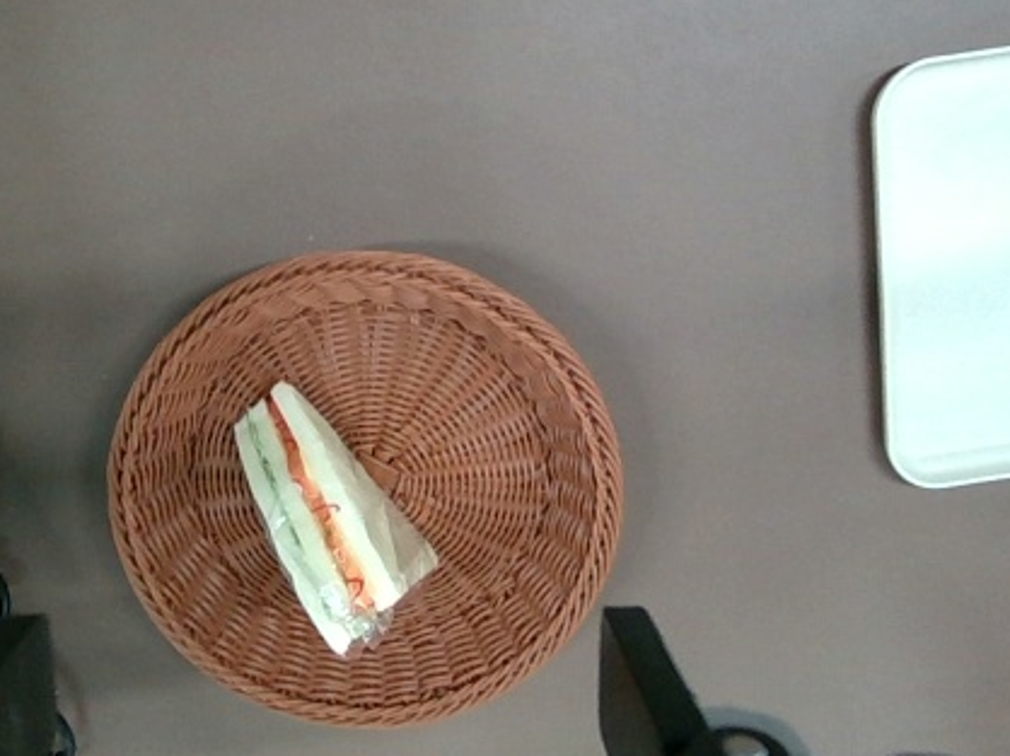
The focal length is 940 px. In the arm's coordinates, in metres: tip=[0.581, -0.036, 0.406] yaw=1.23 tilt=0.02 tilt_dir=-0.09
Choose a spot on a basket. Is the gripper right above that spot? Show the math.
Basket: at (518, 612)
Spot straight below the gripper: (418, 285)
Offset right in the picture ≈ 0.057 m
Offset up in the picture ≈ -0.210 m
Picture right, in the arm's axes = (cos(yaw), sin(yaw)) = (cos(1.23), sin(1.23)) = (0.334, 0.942)
Picture up, in the arm's axes = (-sin(yaw), cos(yaw)) = (-0.942, 0.334)
Move = offset right · picture right + offset up · picture up = 0.057 · (0.334, 0.942) + (-0.210) · (-0.942, 0.334) = (0.217, -0.016) m
Target = tip + move = (0.581, -0.036) + (0.217, -0.016) = (0.798, -0.052) m
Distance to move = √(0.217² + (-0.016)²) = 0.218 m
Lined up (within 0.02 m)? 0.218 ≥ 0.02, so no
